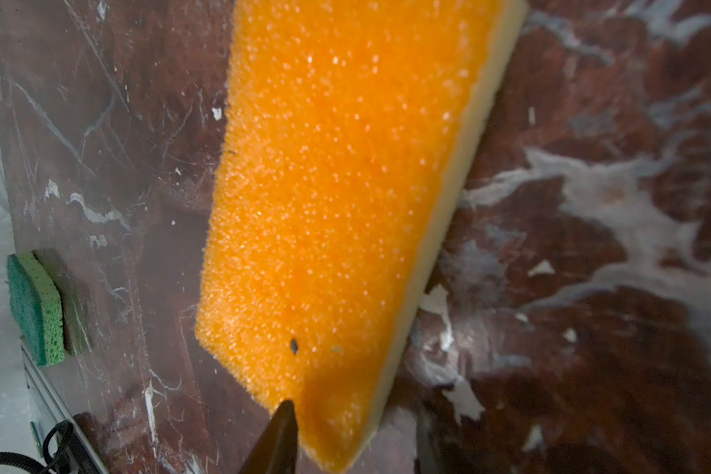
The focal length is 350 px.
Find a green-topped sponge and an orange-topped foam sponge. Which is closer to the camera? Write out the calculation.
Green-topped sponge: pixel (35, 299), depth ≈ 32.2 cm
Orange-topped foam sponge: pixel (372, 45), depth ≈ 6.9 cm
Comparison: 6.9 < 32.2
Closer to the camera: orange-topped foam sponge
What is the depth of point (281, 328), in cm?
9.6
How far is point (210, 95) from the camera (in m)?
0.140
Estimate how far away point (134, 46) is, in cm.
17.5
